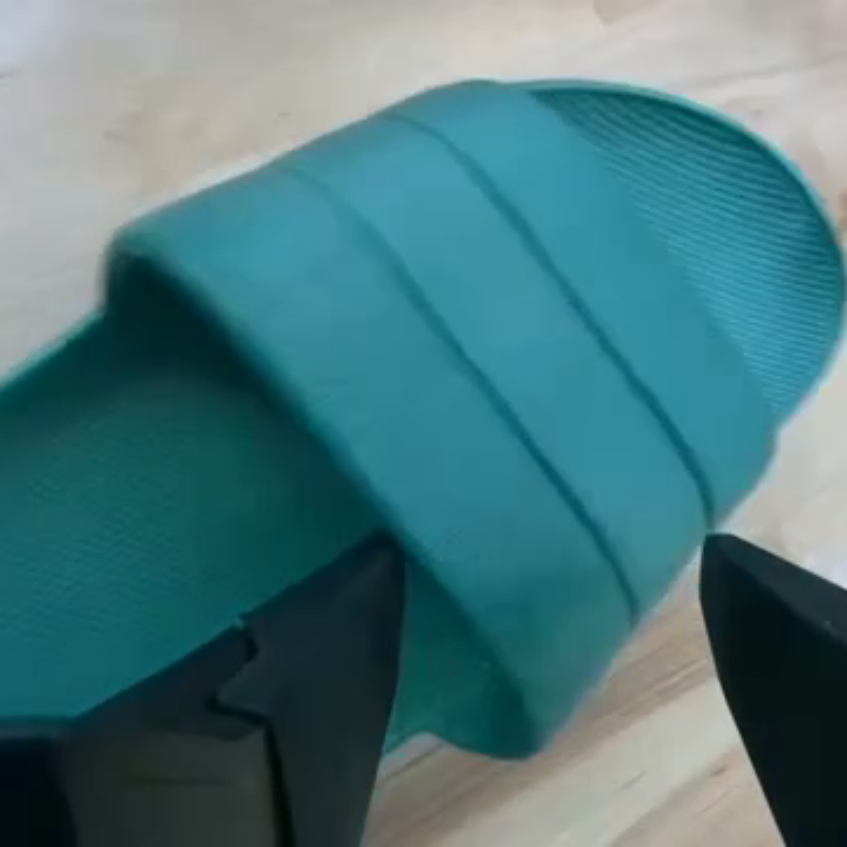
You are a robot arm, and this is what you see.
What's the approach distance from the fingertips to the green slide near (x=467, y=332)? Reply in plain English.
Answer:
Around 1.4 centimeters forward.
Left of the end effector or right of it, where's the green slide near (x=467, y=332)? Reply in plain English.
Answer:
Should be left.
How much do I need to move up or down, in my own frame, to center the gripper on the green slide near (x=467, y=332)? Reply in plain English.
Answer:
3.1 centimeters up.
